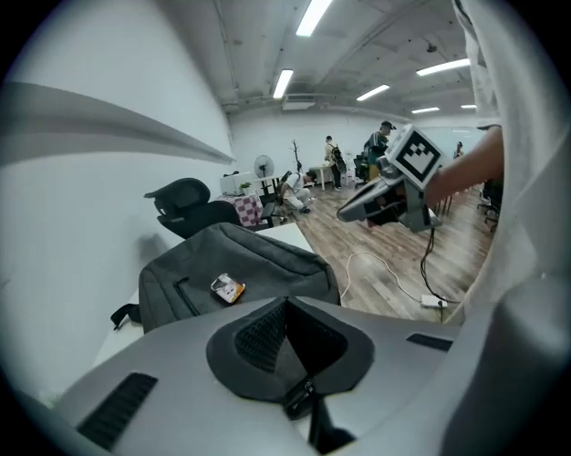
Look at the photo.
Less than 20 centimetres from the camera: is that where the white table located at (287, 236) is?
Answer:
Nope.
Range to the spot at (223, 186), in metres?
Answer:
1.832
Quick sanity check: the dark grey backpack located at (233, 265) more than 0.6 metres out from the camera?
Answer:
Nope.
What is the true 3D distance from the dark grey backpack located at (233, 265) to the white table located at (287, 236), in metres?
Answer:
0.234
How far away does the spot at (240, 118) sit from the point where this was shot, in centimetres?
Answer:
366.5
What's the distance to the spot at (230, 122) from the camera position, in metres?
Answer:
3.664
